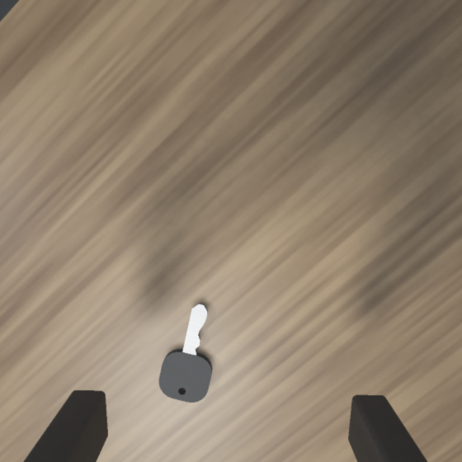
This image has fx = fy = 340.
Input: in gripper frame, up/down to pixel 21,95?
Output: 0.126 m up
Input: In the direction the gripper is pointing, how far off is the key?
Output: 0.043 m
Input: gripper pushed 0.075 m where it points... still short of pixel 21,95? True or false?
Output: False
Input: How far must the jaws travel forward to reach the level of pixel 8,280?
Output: 0.054 m
